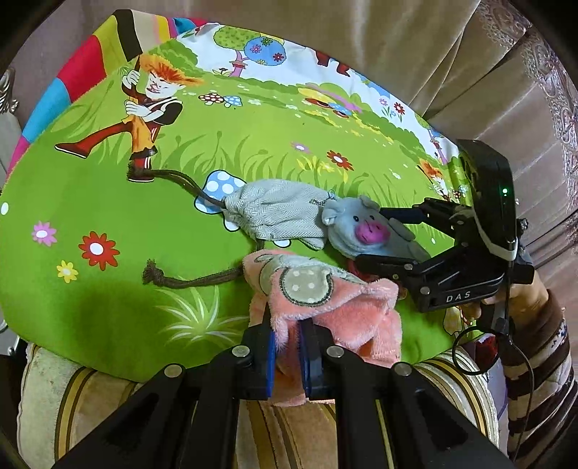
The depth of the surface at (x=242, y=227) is 17.2 centimetres.
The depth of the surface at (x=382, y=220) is 19.4 centimetres.
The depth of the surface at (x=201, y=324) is 13.7 centimetres.
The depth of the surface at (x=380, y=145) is 36.3 centimetres.
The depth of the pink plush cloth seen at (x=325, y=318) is 10.9 centimetres.
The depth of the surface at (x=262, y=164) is 21.9 centimetres.
